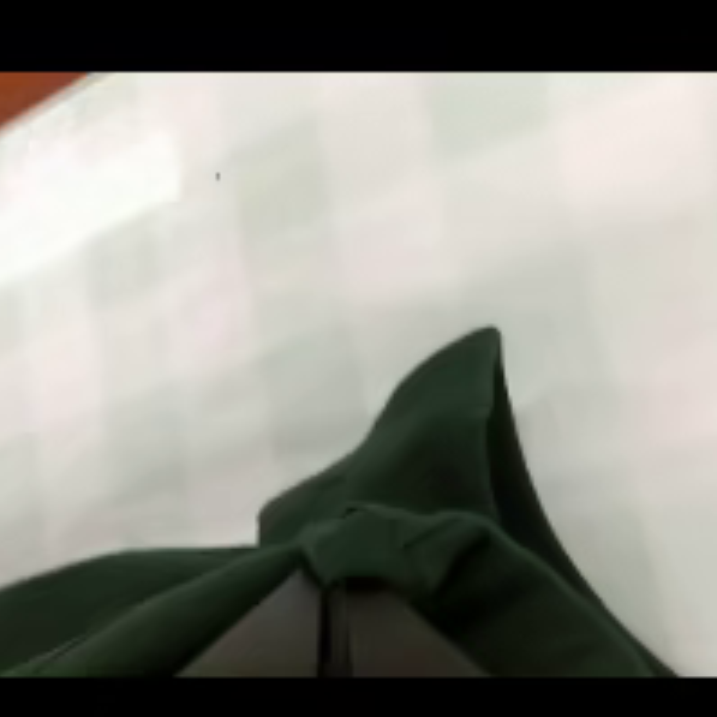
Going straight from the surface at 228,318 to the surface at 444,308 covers eight centimetres.
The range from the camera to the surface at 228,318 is thirty centimetres.
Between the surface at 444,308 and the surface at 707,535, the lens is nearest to the surface at 707,535.
